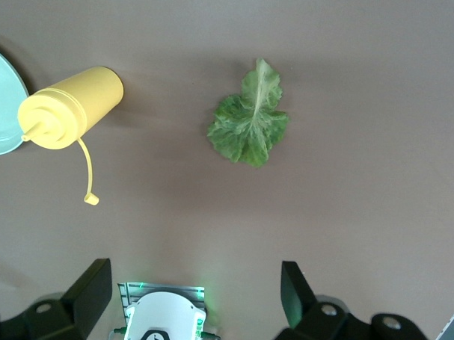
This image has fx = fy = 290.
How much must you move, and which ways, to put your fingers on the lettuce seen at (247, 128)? 59mm to the right, 80mm up and 300mm forward, gripper frame.
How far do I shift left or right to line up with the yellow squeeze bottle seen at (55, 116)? Approximately 154mm to the left.
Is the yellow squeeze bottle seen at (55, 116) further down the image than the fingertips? No.
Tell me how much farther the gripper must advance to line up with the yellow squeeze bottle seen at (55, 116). Something like 144mm.
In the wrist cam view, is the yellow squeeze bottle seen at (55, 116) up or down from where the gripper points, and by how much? The yellow squeeze bottle seen at (55, 116) is 92mm up.
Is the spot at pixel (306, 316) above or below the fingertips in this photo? The spot at pixel (306, 316) appears below the fingertips in the photo.
